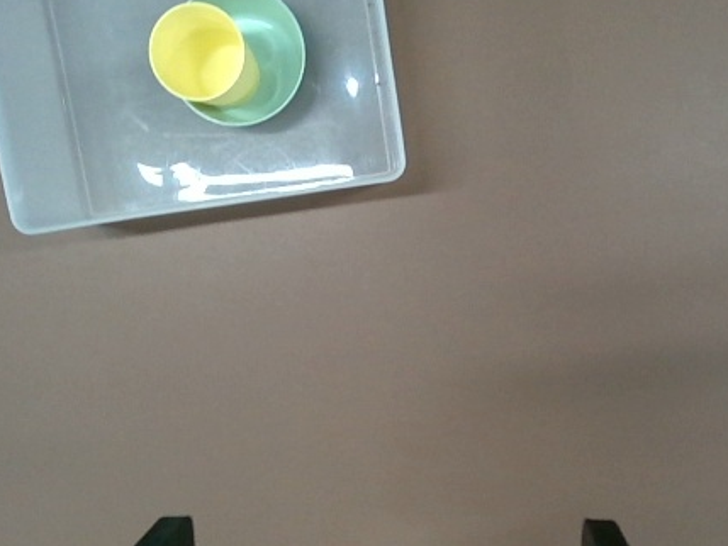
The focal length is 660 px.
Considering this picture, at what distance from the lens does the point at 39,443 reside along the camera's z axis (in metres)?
0.668

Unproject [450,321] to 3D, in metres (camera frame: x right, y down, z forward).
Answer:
(0.084, 0.047, 0.626)

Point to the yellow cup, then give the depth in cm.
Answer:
(199, 48), 55.4 cm

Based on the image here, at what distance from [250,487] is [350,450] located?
107 mm

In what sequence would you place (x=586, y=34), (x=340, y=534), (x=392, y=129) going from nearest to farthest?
1. (x=392, y=129)
2. (x=586, y=34)
3. (x=340, y=534)

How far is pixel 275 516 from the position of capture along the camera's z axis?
0.652m

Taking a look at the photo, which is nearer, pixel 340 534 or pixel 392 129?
pixel 392 129

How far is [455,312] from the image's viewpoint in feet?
2.051

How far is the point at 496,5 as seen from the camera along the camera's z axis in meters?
0.608

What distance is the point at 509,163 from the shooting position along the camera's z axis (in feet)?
2.014

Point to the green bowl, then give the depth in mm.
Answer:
(275,66), 617 mm

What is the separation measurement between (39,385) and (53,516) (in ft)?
0.436

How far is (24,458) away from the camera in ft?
2.199

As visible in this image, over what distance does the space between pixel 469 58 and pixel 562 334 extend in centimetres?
27.4

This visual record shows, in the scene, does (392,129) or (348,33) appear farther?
(348,33)

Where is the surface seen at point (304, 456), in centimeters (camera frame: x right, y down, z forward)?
(-5.8, 18.1, 64.6)

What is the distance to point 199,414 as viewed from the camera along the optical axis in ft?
2.141

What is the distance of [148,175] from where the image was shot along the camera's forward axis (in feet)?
2.123

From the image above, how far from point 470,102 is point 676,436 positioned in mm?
380
